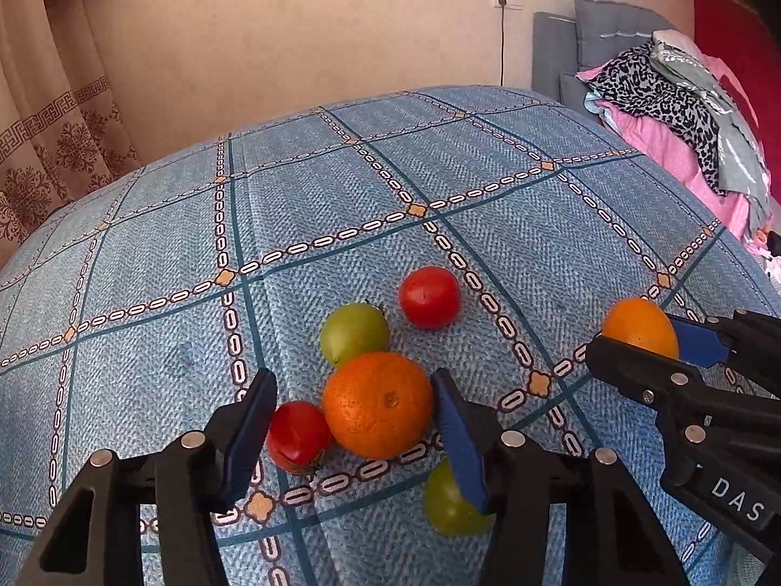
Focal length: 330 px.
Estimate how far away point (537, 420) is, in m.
0.115
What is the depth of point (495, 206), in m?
0.204
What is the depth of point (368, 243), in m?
0.194
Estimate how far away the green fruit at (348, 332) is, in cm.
13.2
